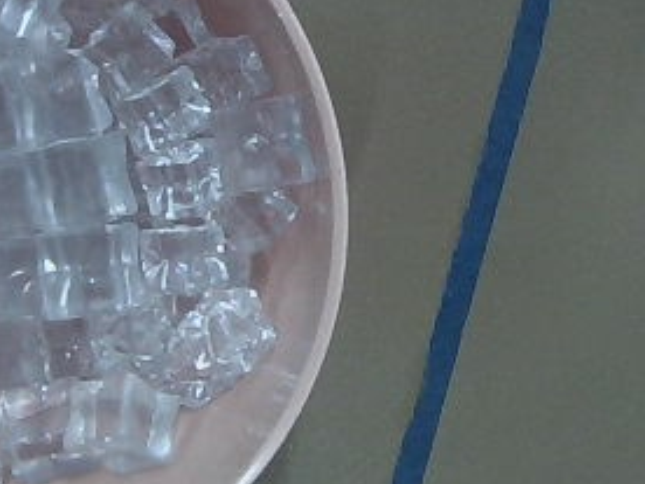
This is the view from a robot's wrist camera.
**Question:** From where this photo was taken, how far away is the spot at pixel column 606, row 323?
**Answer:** ~0.357m

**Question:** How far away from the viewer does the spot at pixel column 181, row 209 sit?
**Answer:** ~0.304m

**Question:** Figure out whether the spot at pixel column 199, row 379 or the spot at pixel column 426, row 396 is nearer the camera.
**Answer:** the spot at pixel column 199, row 379

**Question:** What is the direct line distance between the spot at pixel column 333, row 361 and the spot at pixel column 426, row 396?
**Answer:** ~0.033m

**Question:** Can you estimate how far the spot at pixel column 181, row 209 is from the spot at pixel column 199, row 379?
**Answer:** ~0.050m

